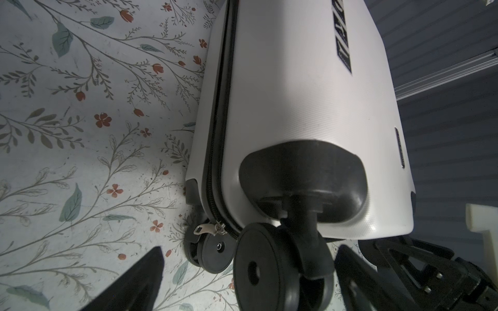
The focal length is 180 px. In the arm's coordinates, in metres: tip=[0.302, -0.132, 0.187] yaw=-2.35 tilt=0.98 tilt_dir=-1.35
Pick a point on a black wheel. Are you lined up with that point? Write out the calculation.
Black wheel: at (265, 266)
Where the gripper would land, going straight down: (161, 233)
Error right in the picture: about 0.011 m
Error up in the picture: about -0.005 m
Picture right, in the arm's axes = (cos(yaw), sin(yaw)) = (cos(-2.35), sin(-2.35)) = (-0.703, -0.711)
Picture up, in the arm's axes = (-sin(yaw), cos(yaw)) = (0.711, -0.703)
Move = error right * picture right + error up * picture up = 0.011 * (-0.703, -0.711) + (-0.005) * (0.711, -0.703) = (-0.011, -0.004) m
Target = tip + move = (0.302, -0.132) + (-0.011, -0.004) = (0.291, -0.136) m
Distance to move = sqrt((-0.011)^2 + (-0.004)^2) = 0.012 m
Lined up (within 0.02 m)? 0.012 < 0.02, so yes
